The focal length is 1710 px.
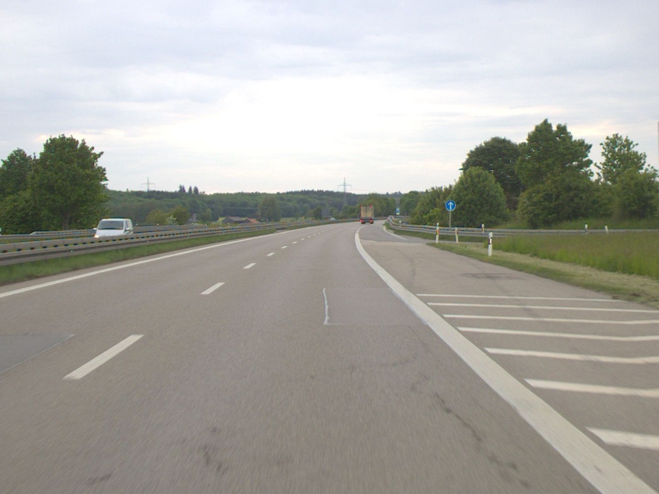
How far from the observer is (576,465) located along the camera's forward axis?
10.4 metres

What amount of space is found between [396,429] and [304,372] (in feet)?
14.6

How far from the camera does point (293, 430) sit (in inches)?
477

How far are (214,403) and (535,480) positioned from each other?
177 inches

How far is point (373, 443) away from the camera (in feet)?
37.4

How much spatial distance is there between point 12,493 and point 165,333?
40.0ft

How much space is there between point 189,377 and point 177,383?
25.2 inches

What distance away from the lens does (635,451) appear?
11.0 metres

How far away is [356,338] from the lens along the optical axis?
2085 centimetres

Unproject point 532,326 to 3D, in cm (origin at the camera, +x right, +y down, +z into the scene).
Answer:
(278, 108, 2340)

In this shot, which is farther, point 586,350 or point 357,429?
point 586,350

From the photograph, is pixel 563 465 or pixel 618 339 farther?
pixel 618 339

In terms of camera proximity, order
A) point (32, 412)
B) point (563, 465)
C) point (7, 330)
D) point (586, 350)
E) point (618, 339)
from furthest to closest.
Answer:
point (7, 330) > point (618, 339) > point (586, 350) > point (32, 412) > point (563, 465)

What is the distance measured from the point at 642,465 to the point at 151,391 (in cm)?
554

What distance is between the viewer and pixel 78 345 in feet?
63.8

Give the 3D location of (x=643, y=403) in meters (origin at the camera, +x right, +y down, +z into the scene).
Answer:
(2.55, 1.26, 13.87)

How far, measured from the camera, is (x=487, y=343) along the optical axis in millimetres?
19976

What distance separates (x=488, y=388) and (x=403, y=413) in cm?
190

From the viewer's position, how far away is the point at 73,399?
1402 cm

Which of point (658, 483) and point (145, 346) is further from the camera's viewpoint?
point (145, 346)

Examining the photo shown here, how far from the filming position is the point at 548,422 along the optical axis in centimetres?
1257

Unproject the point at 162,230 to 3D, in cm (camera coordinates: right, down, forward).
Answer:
(-748, -73, 7632)

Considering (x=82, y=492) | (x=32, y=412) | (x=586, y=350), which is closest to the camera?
(x=82, y=492)
